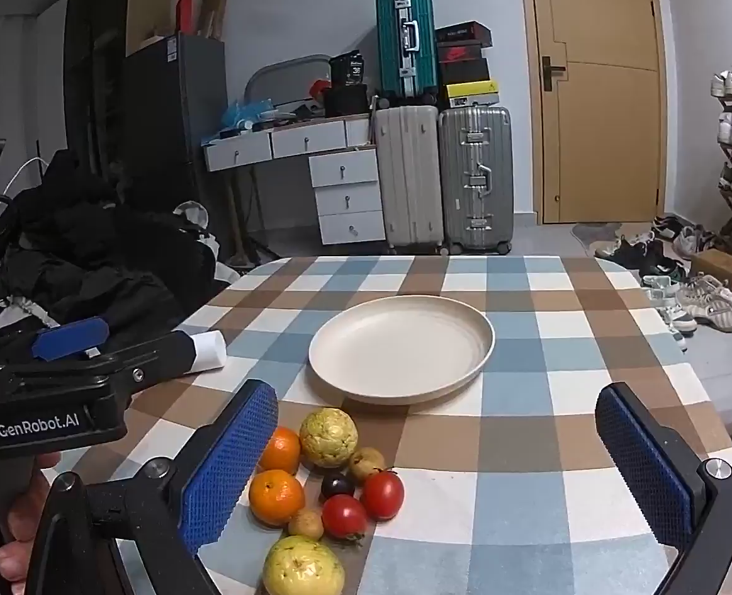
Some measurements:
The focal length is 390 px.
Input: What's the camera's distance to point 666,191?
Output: From where the picture was taken, point 666,191 is about 2.226 metres away.
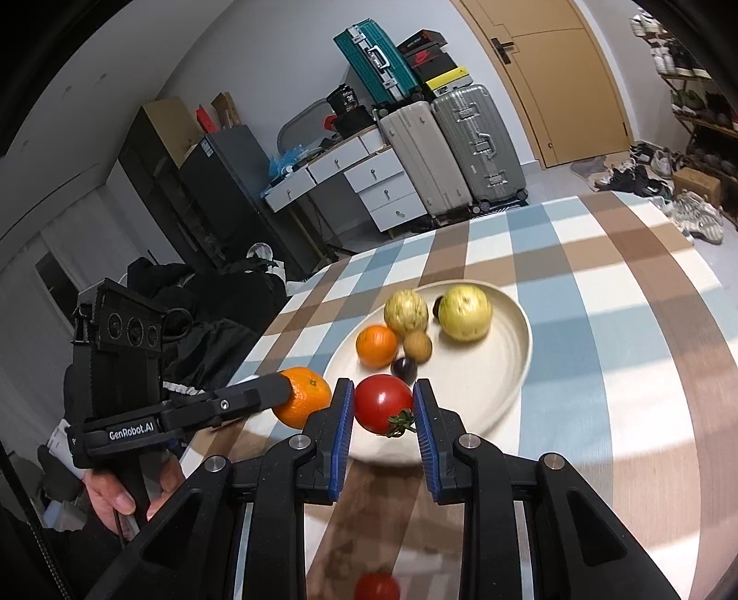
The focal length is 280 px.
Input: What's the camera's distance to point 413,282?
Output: From where the picture was taken, point 413,282 is about 0.404 metres away.
